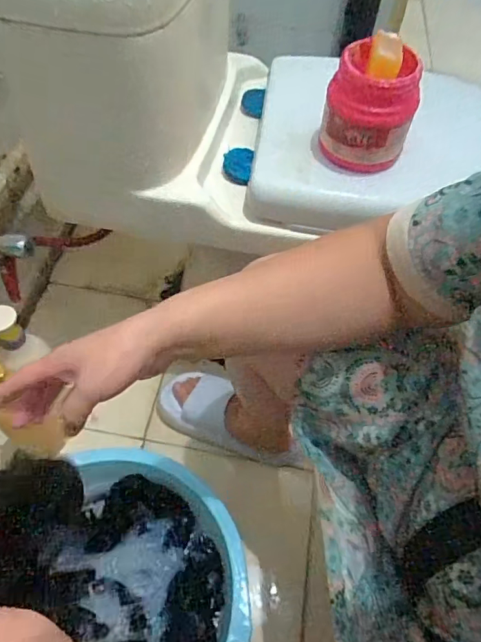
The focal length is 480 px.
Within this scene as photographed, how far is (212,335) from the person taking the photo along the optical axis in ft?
1.265

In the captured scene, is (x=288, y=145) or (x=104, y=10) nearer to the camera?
(x=104, y=10)

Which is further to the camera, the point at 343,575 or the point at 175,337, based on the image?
the point at 343,575

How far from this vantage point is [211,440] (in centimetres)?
82.5

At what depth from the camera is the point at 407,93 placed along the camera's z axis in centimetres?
49.0

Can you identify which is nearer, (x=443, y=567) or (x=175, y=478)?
(x=443, y=567)

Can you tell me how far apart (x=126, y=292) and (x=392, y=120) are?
0.669 metres

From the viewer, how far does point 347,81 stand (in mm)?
489

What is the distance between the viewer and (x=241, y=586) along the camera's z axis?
584 millimetres

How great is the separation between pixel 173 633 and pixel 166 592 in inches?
1.88

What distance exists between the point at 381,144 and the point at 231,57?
1.125 ft

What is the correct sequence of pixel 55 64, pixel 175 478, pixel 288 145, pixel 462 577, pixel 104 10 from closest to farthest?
1. pixel 462 577
2. pixel 104 10
3. pixel 55 64
4. pixel 288 145
5. pixel 175 478

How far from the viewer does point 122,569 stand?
2.111ft

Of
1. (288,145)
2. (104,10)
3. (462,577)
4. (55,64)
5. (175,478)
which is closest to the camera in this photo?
(462,577)

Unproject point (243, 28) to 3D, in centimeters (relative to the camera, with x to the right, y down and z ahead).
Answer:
(0.6, -65.1, 107.7)

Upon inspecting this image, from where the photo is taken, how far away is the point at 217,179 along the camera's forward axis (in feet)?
2.067

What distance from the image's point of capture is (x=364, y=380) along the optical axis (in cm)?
43.7

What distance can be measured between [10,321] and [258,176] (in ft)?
1.281

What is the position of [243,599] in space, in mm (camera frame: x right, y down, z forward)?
(3, 330, 572)

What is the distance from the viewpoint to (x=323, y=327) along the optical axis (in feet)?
1.312

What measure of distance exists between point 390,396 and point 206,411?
42.4 centimetres

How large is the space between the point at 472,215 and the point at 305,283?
0.131 meters

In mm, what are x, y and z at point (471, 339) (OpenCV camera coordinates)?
(150, 12, 313)
